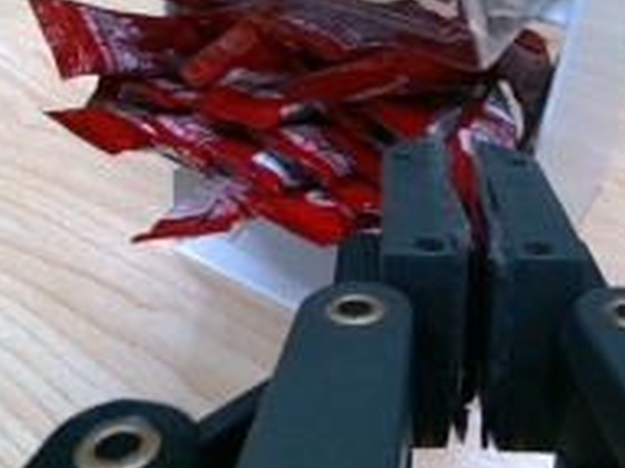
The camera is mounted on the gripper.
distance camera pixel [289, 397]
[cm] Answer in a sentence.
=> The camera is 6.3 cm from pixel [289, 397].
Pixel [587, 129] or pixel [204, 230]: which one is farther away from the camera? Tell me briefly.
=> Pixel [587, 129].
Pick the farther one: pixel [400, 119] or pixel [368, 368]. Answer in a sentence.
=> My answer is pixel [400, 119].
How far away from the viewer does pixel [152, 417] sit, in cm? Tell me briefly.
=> Depth: 6.5 cm.
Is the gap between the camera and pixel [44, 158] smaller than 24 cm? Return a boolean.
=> False
